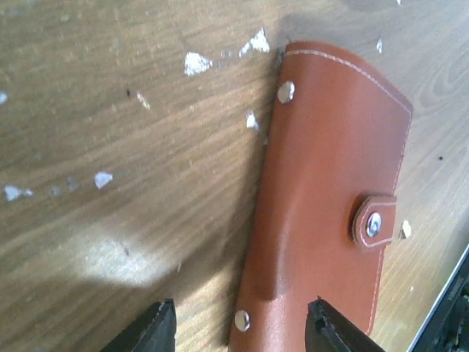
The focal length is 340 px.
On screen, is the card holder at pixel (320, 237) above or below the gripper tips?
above

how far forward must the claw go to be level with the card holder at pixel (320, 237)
2cm

